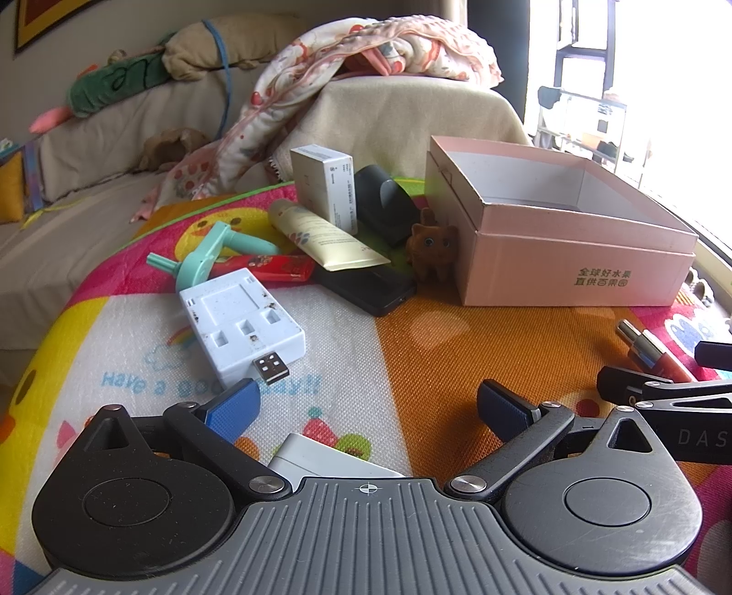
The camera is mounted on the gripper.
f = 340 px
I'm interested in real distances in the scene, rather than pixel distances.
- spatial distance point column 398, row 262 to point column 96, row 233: 0.612 meters
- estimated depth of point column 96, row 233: 0.501 meters
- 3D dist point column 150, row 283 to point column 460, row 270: 0.221 meters
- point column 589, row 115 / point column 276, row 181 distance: 2.618 meters
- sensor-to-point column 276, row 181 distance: 0.399 meters
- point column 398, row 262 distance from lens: 0.247 meters
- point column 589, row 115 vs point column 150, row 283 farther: point column 589, row 115
